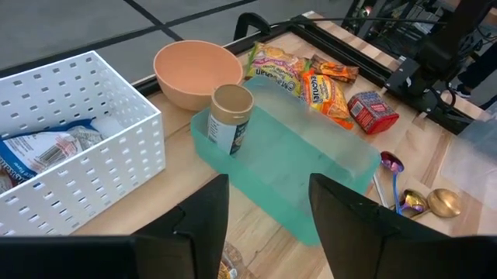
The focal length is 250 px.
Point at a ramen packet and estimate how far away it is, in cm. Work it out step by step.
Pixel: (273, 63)
Opposite edges: (248, 58), (299, 76)
Size in pixels = √((299 - 248)² + (76 - 58)²) = 54 px
Actual size ≈ 11.8 cm
Distance = focal length × actual size / size in pixels = 250 × 11.8 / 54 = 54.6 cm
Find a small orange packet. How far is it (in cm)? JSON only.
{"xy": [342, 73], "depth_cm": 61.4}
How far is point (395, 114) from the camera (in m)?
0.509
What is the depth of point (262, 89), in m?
0.485
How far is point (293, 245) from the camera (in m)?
0.349
